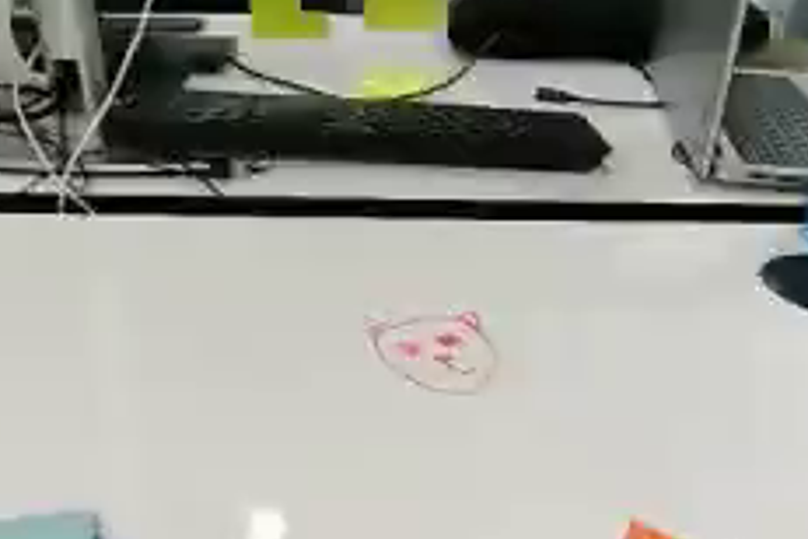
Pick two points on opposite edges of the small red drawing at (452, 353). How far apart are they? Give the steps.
True size: about 7.3 cm
Edges: (381, 360), (496, 350)
Size in the image = sqrt((496 - 381)^2 + (360 - 350)^2) = 115 px
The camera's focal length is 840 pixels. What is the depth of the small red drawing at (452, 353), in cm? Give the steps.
Distance from the camera = focal length * true size / size in the image = 840 * 7.3 / 115 = 53.3 cm
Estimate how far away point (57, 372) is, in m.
0.493
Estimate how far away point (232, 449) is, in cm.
43.9
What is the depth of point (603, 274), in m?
0.593
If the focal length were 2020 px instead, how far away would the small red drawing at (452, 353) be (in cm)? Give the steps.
Distance from the camera = focal length * true size / size in the image = 2020 * 7.3 / 115 = 128.2 cm
